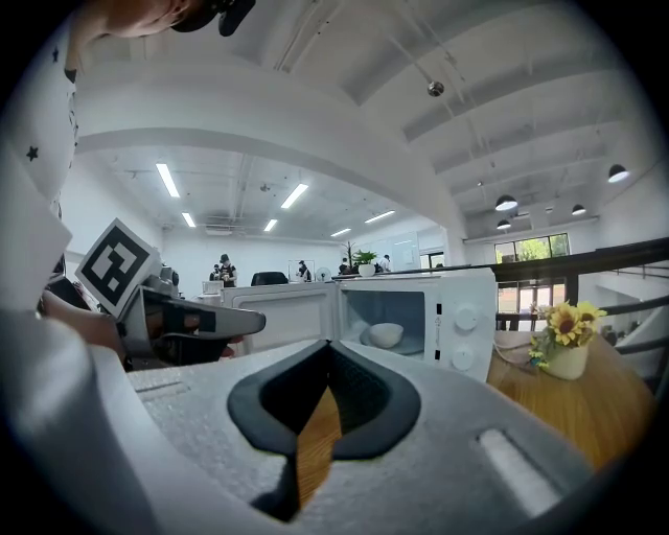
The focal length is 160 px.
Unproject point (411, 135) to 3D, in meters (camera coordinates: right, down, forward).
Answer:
(1.519, -2.552, 2.373)

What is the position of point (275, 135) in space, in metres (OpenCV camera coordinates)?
(-0.518, -1.171, 1.129)

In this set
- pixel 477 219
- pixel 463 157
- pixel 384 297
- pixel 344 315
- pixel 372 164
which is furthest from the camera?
pixel 477 219

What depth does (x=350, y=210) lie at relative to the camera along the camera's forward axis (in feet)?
16.845

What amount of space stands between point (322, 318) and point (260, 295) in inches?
8.34

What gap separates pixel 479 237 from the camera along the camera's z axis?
407.8 cm

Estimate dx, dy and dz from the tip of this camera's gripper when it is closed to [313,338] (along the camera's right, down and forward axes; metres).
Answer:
(-0.058, 0.179, 0.374)

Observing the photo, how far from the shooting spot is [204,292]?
2.736 m

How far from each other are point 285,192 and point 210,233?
3.155 m

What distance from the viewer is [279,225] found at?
17.950 ft

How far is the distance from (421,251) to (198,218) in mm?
7501

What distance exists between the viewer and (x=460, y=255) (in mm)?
4284

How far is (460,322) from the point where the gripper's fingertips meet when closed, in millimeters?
247

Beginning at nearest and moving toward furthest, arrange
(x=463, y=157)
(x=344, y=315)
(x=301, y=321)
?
(x=301, y=321) < (x=344, y=315) < (x=463, y=157)

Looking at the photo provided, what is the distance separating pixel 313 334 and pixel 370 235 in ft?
17.943

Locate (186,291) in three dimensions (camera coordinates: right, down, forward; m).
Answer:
(-4.863, 0.830, 4.091)

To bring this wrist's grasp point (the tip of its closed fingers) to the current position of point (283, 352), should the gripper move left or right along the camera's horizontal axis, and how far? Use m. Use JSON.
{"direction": "left", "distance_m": 0.022}

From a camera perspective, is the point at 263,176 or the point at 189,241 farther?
the point at 189,241

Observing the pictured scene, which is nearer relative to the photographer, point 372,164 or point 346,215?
point 372,164

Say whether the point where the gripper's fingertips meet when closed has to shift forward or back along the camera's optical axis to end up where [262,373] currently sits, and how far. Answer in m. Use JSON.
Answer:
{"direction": "back", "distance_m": 0.044}

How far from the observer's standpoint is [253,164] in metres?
2.816

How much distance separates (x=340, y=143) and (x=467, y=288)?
1.964 metres

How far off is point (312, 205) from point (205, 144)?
388.3 cm

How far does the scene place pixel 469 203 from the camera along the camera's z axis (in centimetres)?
391.7

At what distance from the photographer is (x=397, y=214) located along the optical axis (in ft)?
15.518

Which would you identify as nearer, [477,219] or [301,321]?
[301,321]

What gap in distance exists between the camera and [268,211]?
15.832ft
